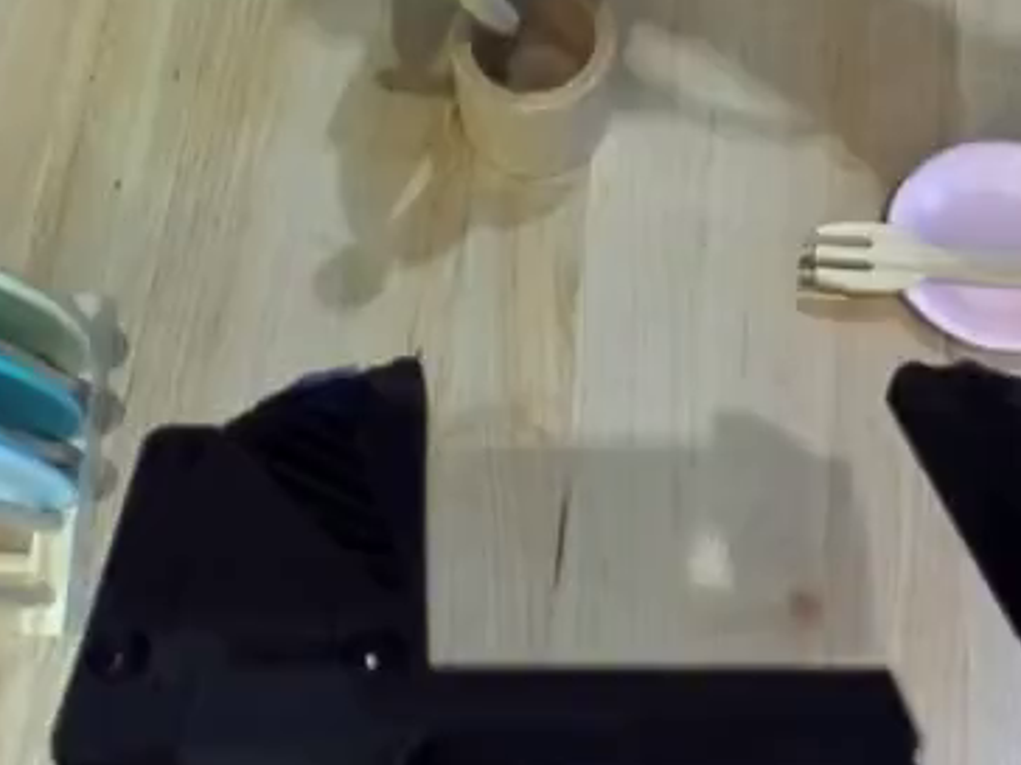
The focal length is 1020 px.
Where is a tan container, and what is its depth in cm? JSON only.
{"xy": [565, 29], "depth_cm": 37.3}
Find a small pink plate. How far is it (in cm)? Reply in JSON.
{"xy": [994, 197], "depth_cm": 37.5}
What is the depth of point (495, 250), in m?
0.397
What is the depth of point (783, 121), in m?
0.399
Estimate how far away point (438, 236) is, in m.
0.401
